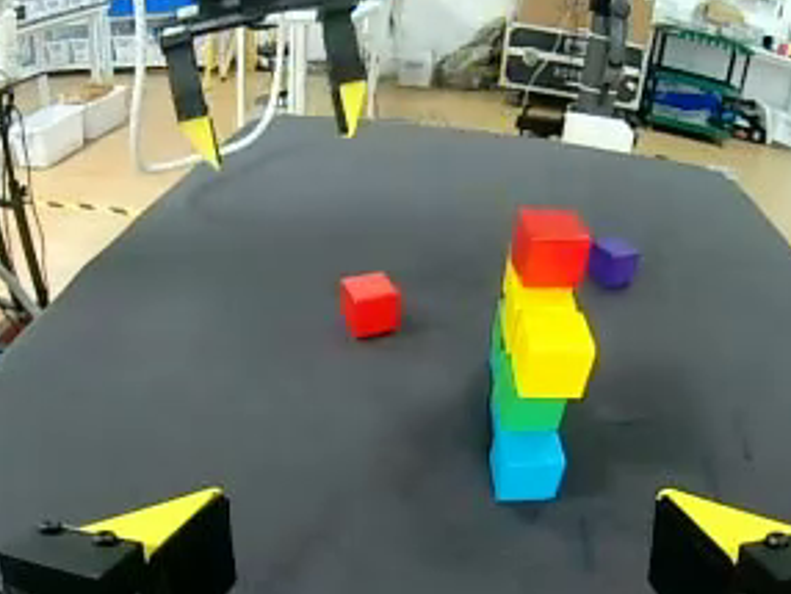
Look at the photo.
The small purple cube at (615, 261) is staying where it is; to get the yellow cube at (551, 349) there, must it go farther from the camera or closer to it?
Answer: farther
Estimate the width of the blue cube at (529, 465): is it above 7 cm? Yes or no?
Answer: No
Down or up in the picture: which way must the blue cube at (529, 465) go to end up at the yellow cube at (551, 349)?
Answer: up
